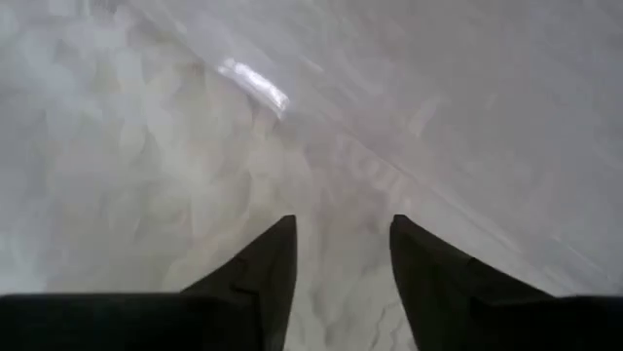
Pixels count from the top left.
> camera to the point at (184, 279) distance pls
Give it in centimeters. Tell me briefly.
The point at (184, 279) is at a depth of 13.7 centimeters.
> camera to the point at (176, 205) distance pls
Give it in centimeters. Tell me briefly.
The point at (176, 205) is at a depth of 13.4 centimeters.
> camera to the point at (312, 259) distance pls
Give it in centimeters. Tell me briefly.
The point at (312, 259) is at a depth of 14.5 centimeters.
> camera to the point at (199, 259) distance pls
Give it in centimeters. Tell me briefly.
The point at (199, 259) is at a depth of 13.8 centimeters.
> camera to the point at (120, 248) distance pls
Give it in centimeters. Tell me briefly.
The point at (120, 248) is at a depth of 13.1 centimeters.
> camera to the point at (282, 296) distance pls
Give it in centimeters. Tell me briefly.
The point at (282, 296) is at a depth of 7.8 centimeters.
